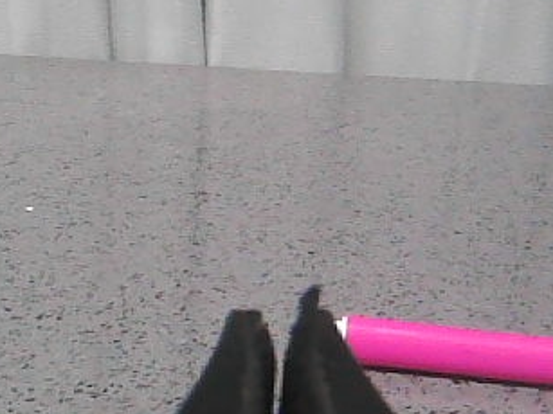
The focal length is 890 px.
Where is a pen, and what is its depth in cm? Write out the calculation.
Location: (389, 344)
Opposite edges: (534, 384), (539, 338)
Apparent size = sqrt((539 - 534)**2 + (384 - 338)**2) = 46 px
Actual size ~ 1.5 cm
Depth = focal length * actual size / apparent size = 890 * 1.5 / 46 = 29.0 cm
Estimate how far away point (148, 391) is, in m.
0.29
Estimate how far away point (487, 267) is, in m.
0.38
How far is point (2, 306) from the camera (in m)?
0.34
